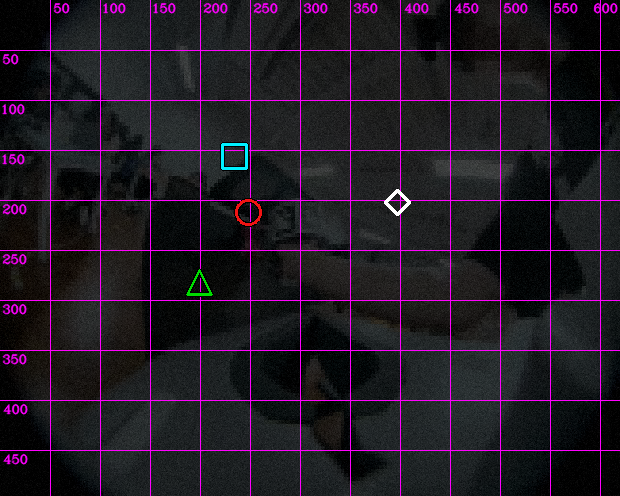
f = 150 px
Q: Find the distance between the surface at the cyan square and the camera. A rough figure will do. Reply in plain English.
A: That's 285 cm.
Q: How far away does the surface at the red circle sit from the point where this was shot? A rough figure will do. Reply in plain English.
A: Looks like 36 cm.
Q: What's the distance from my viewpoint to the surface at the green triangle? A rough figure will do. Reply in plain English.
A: Roughly 25 cm.
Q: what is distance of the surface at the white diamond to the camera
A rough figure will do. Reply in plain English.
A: About 296 cm.
